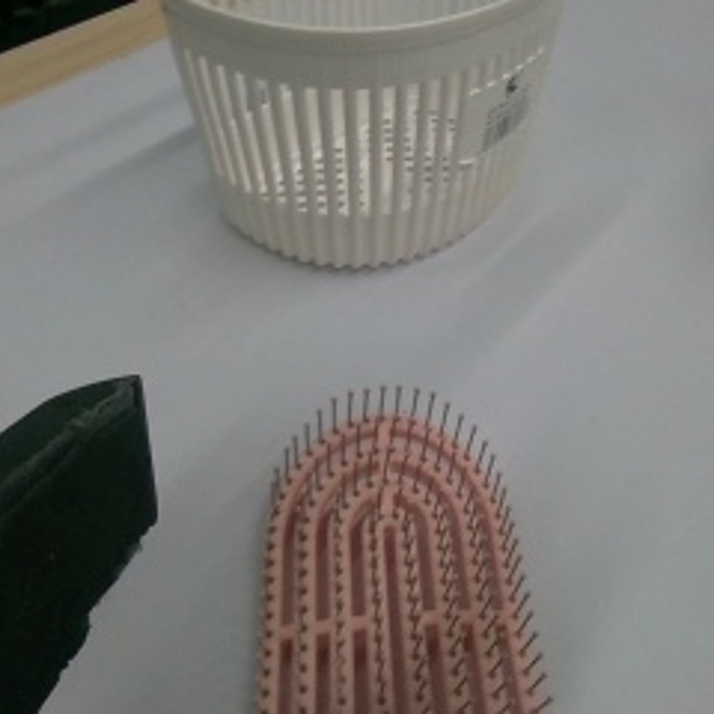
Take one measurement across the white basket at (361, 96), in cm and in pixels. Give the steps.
Actual size ≈ 12.6 cm
Edges: (203, 133), (528, 133)
Size in pixels = 528 - 203 = 325 px
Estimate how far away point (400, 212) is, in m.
0.243
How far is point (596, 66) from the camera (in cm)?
39.3
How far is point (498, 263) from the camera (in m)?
0.278
